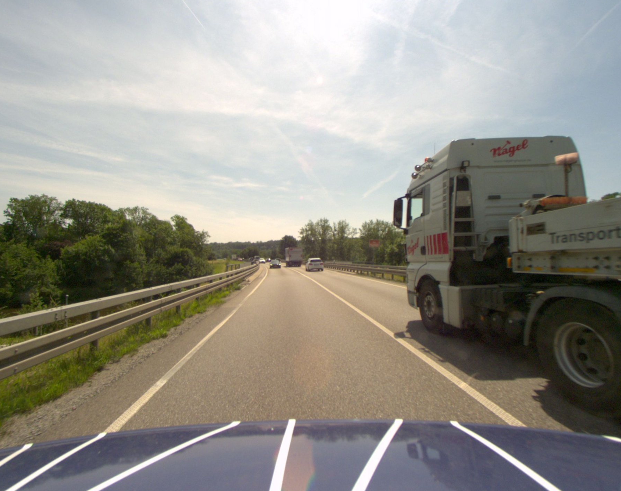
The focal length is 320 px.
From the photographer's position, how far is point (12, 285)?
61.8 m

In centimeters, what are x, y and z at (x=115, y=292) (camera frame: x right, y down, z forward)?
(-4845, 1167, 7450)

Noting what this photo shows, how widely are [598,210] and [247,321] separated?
285 inches

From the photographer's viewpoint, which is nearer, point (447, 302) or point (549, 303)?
point (549, 303)

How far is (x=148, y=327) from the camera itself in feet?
22.3

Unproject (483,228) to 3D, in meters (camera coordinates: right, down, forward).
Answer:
(2.31, -0.21, 4.43)

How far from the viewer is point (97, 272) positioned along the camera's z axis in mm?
76531

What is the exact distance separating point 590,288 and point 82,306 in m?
90.4

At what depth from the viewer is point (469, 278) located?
485 centimetres

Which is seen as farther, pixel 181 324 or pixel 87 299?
pixel 87 299

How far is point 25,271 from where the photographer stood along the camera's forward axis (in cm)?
6519

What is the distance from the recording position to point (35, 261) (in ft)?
234

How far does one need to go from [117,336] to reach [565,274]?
21.6ft

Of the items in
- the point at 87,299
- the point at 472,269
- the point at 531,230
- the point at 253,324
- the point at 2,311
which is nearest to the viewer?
the point at 531,230

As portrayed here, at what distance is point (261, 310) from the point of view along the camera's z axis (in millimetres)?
10130

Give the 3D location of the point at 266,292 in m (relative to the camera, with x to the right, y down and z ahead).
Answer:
(-2.31, 2.39, 15.66)

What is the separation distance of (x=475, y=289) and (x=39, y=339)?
5.85 meters

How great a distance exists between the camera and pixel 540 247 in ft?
13.5

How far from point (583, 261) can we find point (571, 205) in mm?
719

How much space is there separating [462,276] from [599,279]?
62.2 inches

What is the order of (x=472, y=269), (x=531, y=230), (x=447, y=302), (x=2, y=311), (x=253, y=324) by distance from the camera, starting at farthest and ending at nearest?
(x=2, y=311), (x=253, y=324), (x=447, y=302), (x=472, y=269), (x=531, y=230)

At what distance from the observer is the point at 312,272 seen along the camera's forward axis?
33.2m

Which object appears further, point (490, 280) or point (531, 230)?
point (490, 280)
